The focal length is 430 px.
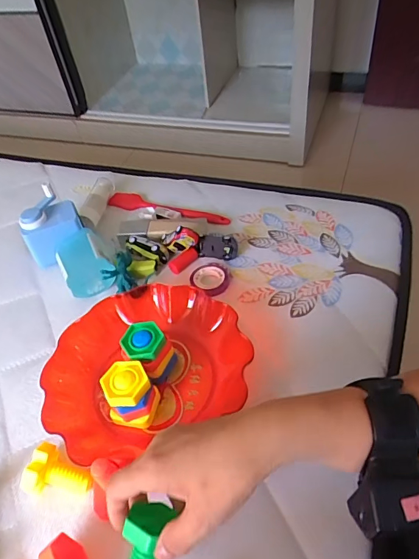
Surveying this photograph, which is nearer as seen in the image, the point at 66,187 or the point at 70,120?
the point at 66,187

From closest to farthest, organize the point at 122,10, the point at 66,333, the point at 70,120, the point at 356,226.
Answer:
the point at 66,333 < the point at 356,226 < the point at 122,10 < the point at 70,120

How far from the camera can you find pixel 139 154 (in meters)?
1.546

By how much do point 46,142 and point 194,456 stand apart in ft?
5.229

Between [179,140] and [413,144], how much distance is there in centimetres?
73.9

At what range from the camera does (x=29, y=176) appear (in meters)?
0.750

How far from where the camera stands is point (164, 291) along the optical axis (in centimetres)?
49.6

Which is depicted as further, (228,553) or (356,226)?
(356,226)

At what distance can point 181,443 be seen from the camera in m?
0.284

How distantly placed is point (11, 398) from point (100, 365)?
0.327 ft

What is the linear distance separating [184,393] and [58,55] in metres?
1.212

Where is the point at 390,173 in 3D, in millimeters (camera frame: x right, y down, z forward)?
(553, -324, 1306)

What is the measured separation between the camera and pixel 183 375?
1.511ft

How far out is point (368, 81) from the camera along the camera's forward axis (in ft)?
4.748

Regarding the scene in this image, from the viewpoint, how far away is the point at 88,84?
1423 mm

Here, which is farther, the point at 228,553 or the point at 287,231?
the point at 287,231

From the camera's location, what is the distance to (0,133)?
1.616 m

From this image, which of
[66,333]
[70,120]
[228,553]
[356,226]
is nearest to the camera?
[228,553]

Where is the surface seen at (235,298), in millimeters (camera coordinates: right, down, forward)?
(32, 23, 522)

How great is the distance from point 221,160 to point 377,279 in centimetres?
102.0

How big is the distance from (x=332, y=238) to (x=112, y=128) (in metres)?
1.145

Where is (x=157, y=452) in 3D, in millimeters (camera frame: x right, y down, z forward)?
(-34, 114, 282)

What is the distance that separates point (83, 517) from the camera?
0.372m
